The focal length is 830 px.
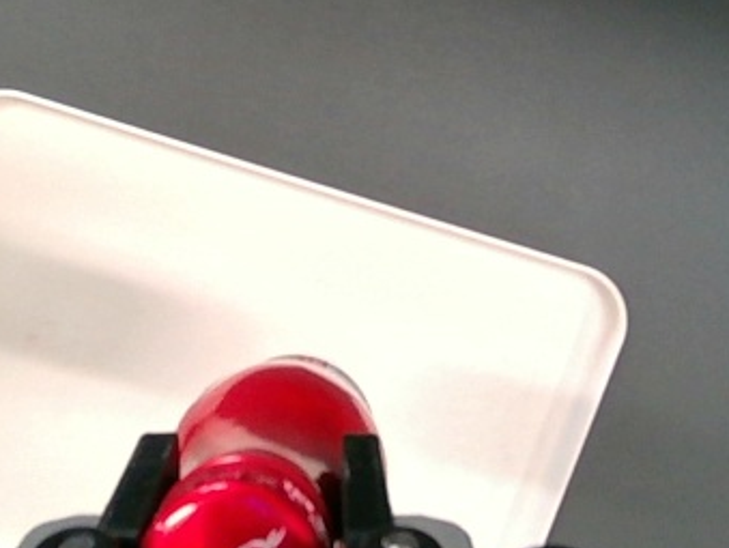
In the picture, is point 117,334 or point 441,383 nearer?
point 117,334

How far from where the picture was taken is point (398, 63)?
0.433 metres

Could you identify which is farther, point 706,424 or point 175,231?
point 706,424

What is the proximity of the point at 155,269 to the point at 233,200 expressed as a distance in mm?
57

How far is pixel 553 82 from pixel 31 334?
31.5 cm

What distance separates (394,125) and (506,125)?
61mm

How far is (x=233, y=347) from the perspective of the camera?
0.461 metres

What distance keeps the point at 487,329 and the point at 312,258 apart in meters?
0.106

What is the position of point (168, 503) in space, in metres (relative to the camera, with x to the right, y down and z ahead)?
(-0.028, 0.033, 0.121)

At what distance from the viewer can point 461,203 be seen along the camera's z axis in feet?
1.497

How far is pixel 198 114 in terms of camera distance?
1.399 ft

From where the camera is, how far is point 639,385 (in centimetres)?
49.7

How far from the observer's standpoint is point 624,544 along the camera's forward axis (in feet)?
1.714

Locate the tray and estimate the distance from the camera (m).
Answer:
(140, 280), 0.445 m

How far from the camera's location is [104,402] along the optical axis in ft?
1.510

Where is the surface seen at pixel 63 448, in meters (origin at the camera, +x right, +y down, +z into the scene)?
(-0.170, 0.098, 0.464)

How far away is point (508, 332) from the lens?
0.478m

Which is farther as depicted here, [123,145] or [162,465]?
[123,145]
